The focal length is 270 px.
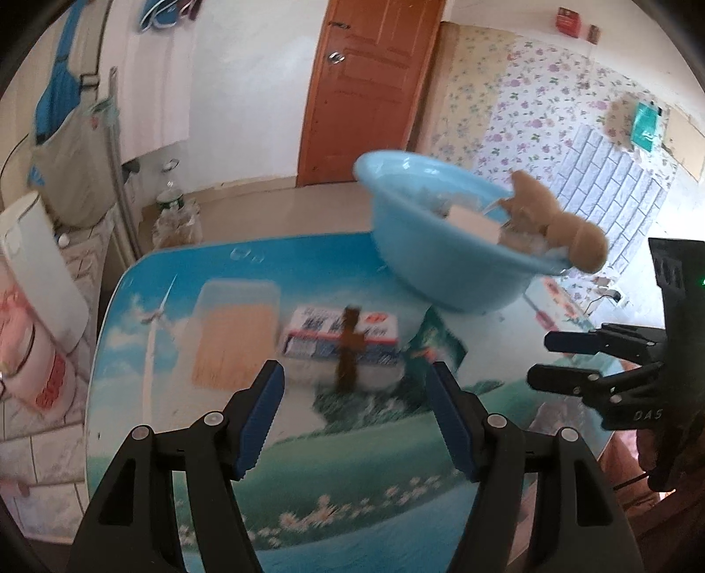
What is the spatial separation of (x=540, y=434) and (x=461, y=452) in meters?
0.028

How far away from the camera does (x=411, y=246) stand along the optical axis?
8.50 inches

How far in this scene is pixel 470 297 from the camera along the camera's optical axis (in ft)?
0.733

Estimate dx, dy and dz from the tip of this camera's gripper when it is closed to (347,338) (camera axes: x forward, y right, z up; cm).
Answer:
(3.1, -0.4, 0.9)

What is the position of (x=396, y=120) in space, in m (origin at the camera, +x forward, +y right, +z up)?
(1.665, 0.315, 1.278)

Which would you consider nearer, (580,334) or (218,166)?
(580,334)

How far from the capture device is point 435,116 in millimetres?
1608

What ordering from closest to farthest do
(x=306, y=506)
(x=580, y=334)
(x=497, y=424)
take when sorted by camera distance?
(x=497, y=424)
(x=306, y=506)
(x=580, y=334)

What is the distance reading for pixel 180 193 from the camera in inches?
44.46

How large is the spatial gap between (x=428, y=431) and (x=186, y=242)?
122.2cm

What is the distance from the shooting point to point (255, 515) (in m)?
0.101

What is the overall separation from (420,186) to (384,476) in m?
0.330

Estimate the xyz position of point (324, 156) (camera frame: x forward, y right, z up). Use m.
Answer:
(1.596, -0.193, 0.905)

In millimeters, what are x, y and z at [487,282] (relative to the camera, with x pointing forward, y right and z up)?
(201, 108, 10)

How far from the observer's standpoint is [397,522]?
0.111 m

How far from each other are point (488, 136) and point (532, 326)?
171.0 centimetres

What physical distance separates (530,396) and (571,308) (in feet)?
0.730

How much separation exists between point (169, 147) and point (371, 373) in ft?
4.915

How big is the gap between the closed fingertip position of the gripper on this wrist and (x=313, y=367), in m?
0.032

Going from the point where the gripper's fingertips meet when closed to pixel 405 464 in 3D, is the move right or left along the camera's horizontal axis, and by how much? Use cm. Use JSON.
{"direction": "right", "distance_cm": 3.1}

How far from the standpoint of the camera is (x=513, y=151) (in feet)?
4.248

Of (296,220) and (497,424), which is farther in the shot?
(296,220)

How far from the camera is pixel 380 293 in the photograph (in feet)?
0.821

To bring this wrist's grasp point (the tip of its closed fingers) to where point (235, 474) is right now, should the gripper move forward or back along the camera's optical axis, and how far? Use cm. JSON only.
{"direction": "back", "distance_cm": 7.3}

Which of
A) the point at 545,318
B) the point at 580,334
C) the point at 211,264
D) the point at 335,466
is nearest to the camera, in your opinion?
the point at 335,466

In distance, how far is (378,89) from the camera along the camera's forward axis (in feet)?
4.620

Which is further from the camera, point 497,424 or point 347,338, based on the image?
point 347,338
